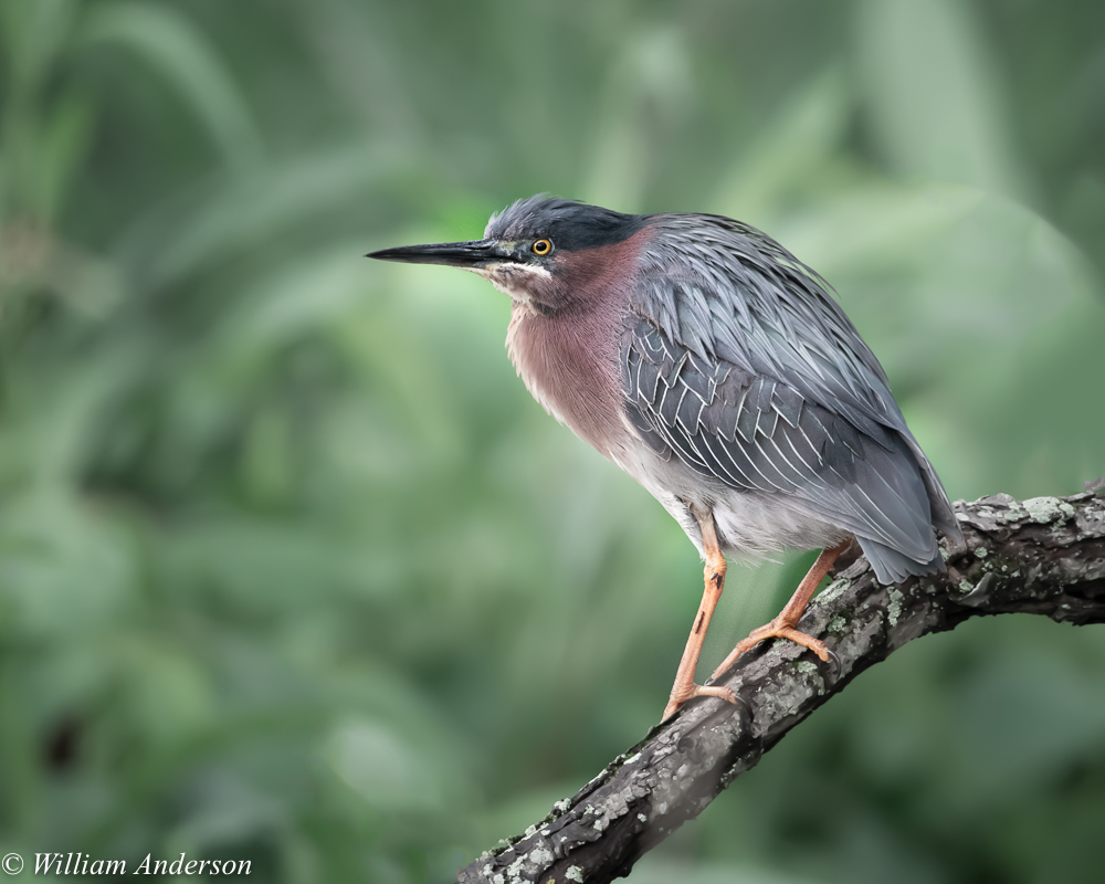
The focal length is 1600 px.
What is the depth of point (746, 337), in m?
0.74
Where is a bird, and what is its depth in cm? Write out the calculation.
Position in the image: (712, 392)
Edge pixels: (508, 207), (928, 574)
Size in pixels = √((928 - 508)² + (574 - 207)²) = 558 px
True size ≈ 26.0 cm
Depth = focal length × true size / size in pixels = 1600 × 26.0 / 558 = 74.6 cm
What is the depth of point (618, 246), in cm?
76.1
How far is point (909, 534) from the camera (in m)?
0.70
